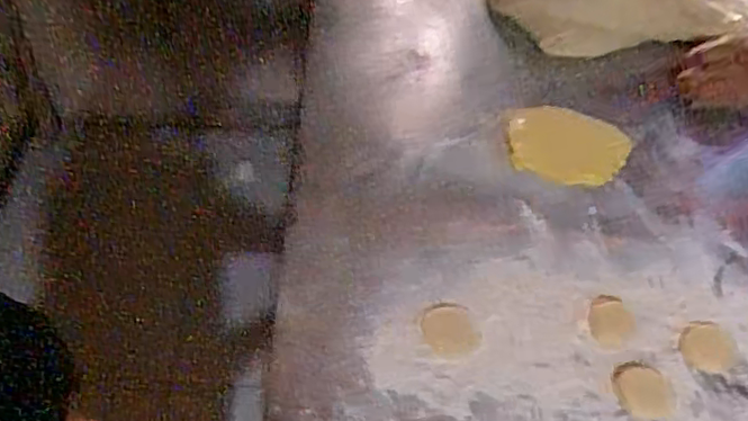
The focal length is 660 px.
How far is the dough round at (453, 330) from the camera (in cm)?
61.7
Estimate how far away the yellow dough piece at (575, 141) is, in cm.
73.0
